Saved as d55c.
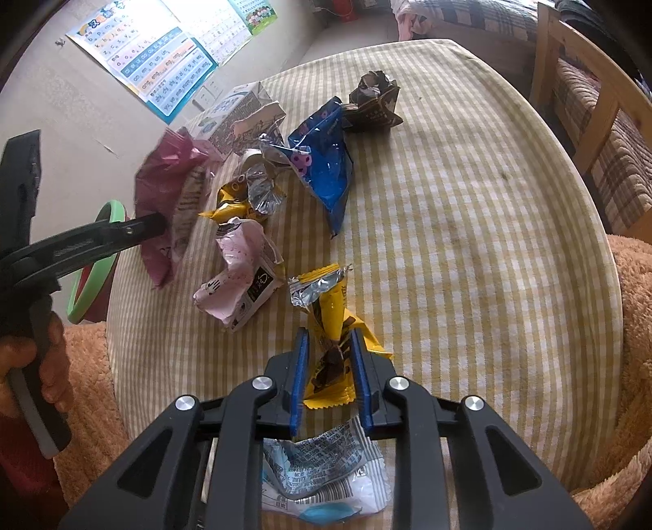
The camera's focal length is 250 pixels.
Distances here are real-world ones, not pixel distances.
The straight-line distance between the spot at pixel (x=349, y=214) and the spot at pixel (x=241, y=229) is 71mm.
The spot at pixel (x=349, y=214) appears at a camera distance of 165mm.
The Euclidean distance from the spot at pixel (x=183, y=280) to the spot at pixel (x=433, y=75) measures 330mm.
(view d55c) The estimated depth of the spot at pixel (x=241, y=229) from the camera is 146mm.
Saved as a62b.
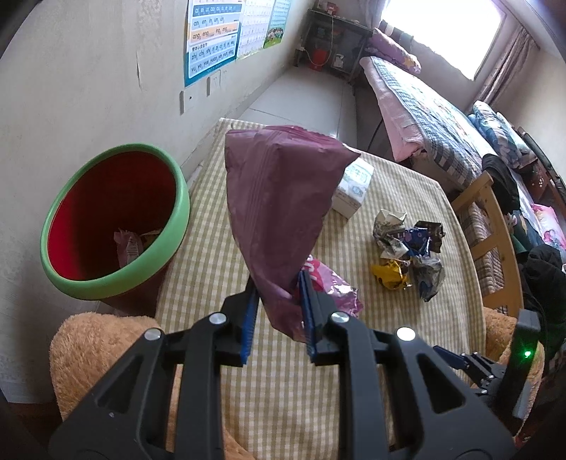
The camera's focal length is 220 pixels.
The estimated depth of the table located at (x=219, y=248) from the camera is 251mm.
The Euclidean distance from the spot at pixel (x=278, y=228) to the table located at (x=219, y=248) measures 172mm.
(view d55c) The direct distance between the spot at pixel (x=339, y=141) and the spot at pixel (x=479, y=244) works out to 124mm.
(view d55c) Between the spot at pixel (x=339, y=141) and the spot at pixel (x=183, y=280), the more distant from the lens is the spot at pixel (x=183, y=280).
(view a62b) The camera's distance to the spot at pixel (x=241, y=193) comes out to 99mm.
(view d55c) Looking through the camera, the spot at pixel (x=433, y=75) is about 185mm away.
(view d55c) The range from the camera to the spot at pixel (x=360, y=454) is 105mm.
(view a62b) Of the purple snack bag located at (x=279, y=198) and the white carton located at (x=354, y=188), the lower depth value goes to the purple snack bag.
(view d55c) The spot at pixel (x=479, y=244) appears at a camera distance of 128mm.
